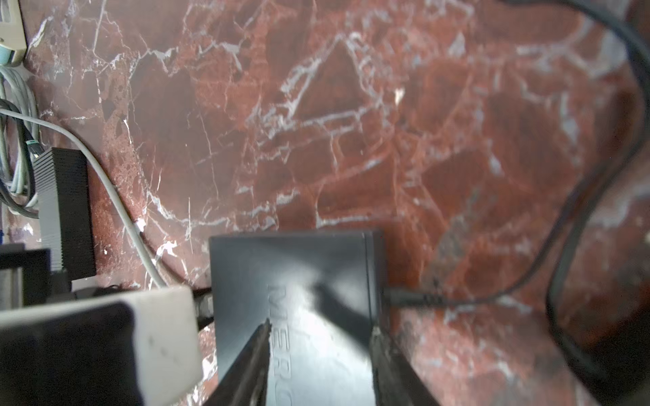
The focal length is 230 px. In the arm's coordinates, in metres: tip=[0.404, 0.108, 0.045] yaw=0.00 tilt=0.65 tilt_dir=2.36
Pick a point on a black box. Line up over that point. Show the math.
Black box: pixel (305, 279)
Spot straight below the gripper: (328, 319)
Offset right in the image ≈ -0.012 m
Offset up in the image ≈ 0.015 m
Image right, in the arm's axes = (cos(yaw), sin(yaw)) = (cos(0.00), sin(0.00)) = (1.000, 0.000)
Image up, in the arm's axes = (-sin(yaw), cos(yaw)) = (0.000, 1.000)
Move = offset right · image right + offset up · image up = -0.012 · (1.000, 0.000) + 0.015 · (0.000, 1.000) = (-0.012, 0.015) m
New position = tip + move = (0.404, 0.108) + (-0.012, 0.015) = (0.392, 0.123) m
Length of the move = √((-0.012)² + 0.015²) = 0.019 m
Lined up before the move (within 0.02 m)? 0.019 < 0.02, so yes
